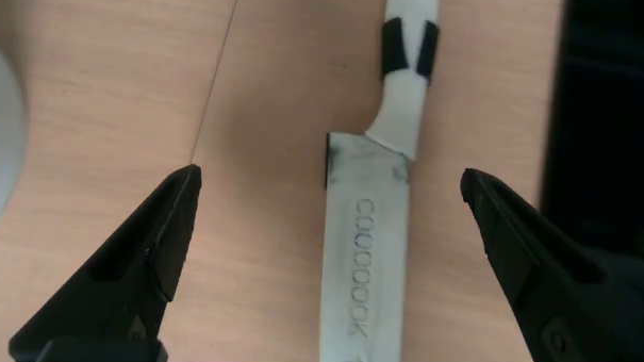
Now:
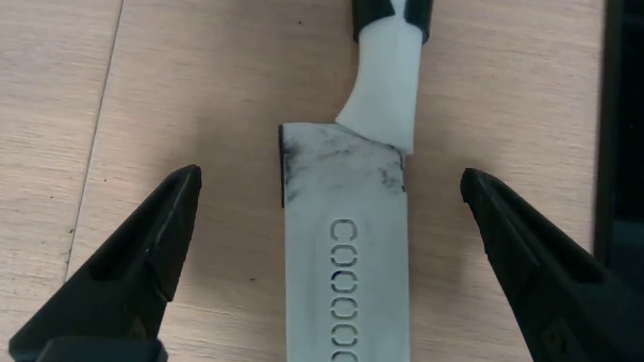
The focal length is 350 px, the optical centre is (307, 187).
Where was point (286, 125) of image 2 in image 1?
[332, 133]
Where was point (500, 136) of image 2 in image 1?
[479, 154]
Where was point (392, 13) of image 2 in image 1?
[407, 67]
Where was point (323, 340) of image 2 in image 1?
[346, 276]
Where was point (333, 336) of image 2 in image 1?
[353, 274]
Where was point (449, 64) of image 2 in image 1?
[446, 101]
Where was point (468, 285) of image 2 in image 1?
[448, 253]
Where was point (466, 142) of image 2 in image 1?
[454, 155]
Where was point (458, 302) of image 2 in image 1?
[440, 264]
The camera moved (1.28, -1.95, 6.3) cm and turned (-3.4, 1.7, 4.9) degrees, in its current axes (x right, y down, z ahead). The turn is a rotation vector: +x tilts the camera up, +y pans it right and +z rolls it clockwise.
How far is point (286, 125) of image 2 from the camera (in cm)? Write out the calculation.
Match in image 1: (332, 133)
Lens distortion: small
Without the rotation = (332, 133) rotated by (3.4, -1.7, -4.9) degrees = (316, 110)
Parallax in x = 316 - 286 = 30 px
Pixels from centre = 316 - 307 = 9 px
Depth = (focal length · move right - pixels from centre · move ahead) / parallax = (350 · 1.28 - 9 · 6.3) / 30 = (448 - 56.7) / 30 = 391.3 / 30 = 13.0 cm
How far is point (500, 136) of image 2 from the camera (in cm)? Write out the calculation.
Match in image 1: (479, 154)
Lens distortion: small
Without the rotation = (479, 154) rotated by (3.4, -1.7, -4.9) degrees = (463, 119)
Parallax in x = 463 - 500 = -37 px
Pixels from centre = 463 - 307 = 156 px
Depth = (focal length · move right - pixels from centre · move ahead) / parallax = (350 · 1.28 - 156 · 6.3) / (-37) = (448 - 982.8) / (-37) = -534.8 / (-37) = 14.5 cm
